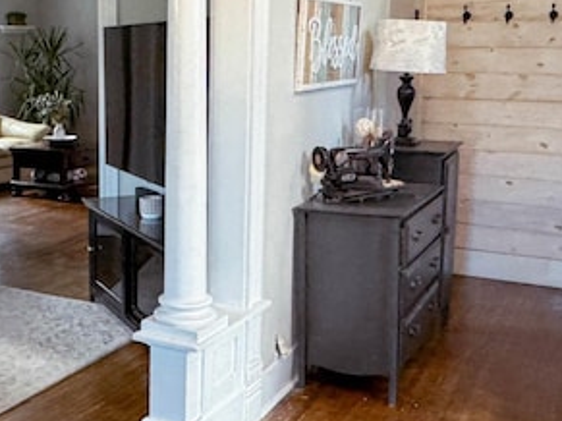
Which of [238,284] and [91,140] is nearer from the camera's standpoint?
[238,284]

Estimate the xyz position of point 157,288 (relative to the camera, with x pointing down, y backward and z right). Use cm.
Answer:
(38, -401, -60)

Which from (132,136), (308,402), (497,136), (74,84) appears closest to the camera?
(308,402)

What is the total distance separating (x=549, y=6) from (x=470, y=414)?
8.56 ft

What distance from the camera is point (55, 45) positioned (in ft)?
29.2

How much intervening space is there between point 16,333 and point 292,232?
157cm

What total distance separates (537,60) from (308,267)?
2366 mm

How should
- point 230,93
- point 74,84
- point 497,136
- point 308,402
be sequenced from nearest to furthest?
1. point 230,93
2. point 308,402
3. point 497,136
4. point 74,84

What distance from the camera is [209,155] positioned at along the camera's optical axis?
3.01 meters

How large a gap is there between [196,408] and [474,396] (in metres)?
1.37

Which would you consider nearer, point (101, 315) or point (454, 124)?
point (101, 315)

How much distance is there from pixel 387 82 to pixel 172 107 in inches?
93.0

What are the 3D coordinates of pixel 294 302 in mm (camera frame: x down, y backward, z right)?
(383, -3558, 50)

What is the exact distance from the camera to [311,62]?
349cm

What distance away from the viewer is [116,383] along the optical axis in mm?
3559

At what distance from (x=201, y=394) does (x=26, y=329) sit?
64.0 inches

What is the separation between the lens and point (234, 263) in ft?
10.1

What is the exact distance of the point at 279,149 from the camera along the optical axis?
330 centimetres

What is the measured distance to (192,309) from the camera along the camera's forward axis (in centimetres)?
284

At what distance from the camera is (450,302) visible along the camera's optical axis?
492cm

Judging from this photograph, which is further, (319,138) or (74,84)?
(74,84)

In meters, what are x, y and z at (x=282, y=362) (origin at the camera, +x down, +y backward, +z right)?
(0.62, -3.51, 0.00)

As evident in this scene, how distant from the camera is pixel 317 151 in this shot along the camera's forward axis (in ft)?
11.7
